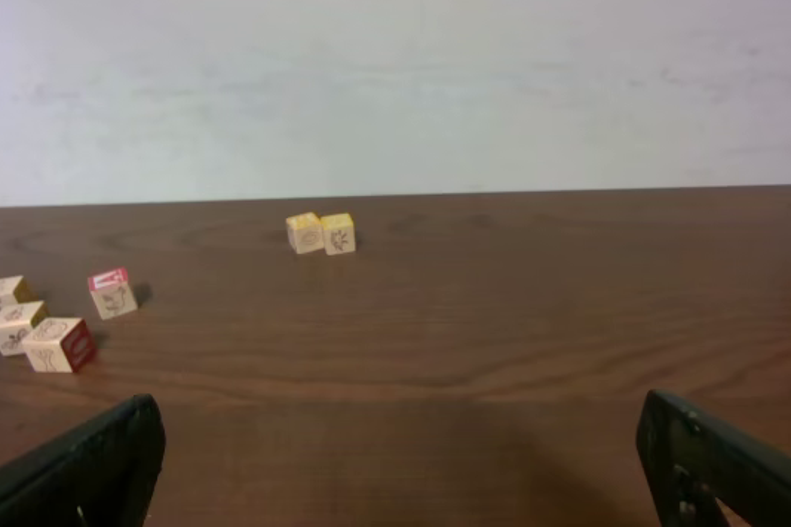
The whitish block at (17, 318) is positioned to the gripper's left.
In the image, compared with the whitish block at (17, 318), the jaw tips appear lower.
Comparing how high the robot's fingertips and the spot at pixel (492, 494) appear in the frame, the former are higher.
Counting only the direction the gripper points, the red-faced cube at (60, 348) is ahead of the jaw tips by 21 centimetres.
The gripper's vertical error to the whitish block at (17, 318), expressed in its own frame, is 12 centimetres down.
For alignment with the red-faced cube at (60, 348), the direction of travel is left.
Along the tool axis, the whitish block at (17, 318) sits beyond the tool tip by 24 centimetres.
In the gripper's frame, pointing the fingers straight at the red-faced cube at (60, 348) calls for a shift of 24 centimetres left and 13 centimetres down.
